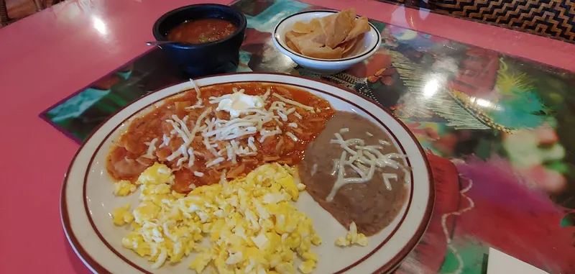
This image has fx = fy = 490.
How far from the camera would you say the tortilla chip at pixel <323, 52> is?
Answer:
Approximately 58.0 cm
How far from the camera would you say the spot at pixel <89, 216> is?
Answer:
Approximately 42.7 cm
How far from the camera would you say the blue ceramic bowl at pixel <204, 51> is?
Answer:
Approximately 56.6 cm
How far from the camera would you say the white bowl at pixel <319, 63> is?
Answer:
Approximately 57.2 cm
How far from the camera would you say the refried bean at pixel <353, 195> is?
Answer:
Approximately 44.6 cm
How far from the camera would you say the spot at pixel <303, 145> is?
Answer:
Approximately 51.4 cm
